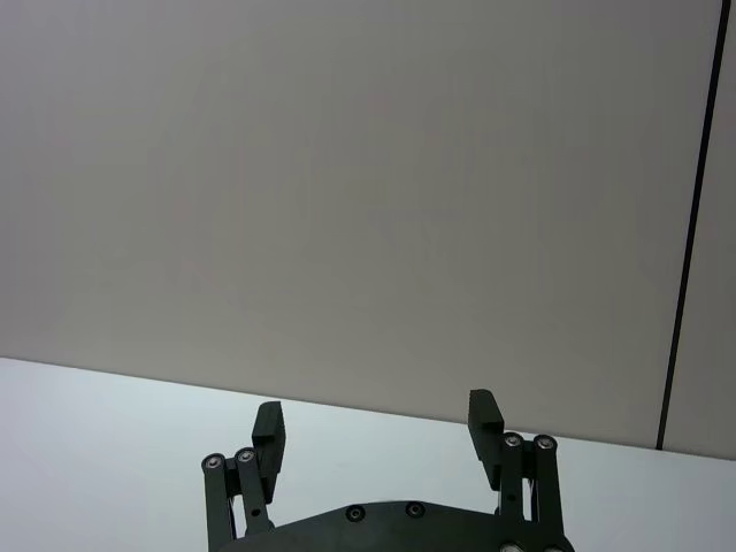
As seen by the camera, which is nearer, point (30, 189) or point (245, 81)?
point (245, 81)

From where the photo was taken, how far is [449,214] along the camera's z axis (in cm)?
41.1

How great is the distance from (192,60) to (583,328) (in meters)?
0.448

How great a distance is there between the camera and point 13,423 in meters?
0.535

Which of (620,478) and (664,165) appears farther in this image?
(620,478)

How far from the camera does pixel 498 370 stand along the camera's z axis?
0.451 m

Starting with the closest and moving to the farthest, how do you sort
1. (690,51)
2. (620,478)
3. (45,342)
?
(690,51)
(620,478)
(45,342)

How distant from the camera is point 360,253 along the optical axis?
457 millimetres

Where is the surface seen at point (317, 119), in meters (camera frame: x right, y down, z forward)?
(-0.049, -0.146, 0.420)

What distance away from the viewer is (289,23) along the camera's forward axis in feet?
1.303

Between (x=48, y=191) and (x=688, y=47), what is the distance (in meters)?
0.669

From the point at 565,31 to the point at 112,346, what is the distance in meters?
0.659

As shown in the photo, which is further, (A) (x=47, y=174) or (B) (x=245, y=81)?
(A) (x=47, y=174)

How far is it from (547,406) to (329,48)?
0.394 m

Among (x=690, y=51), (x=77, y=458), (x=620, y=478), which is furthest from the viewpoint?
(x=77, y=458)

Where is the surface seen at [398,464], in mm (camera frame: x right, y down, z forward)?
(28, 190, 454)

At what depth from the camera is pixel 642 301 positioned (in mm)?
379

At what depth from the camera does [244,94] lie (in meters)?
0.437

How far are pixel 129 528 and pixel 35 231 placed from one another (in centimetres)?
41.4

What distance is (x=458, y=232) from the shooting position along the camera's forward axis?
0.414 metres

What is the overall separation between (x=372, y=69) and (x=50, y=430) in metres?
0.541

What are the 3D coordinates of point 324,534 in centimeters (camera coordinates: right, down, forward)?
(-1.0, 5.9, 10.3)

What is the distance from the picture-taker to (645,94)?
326 mm
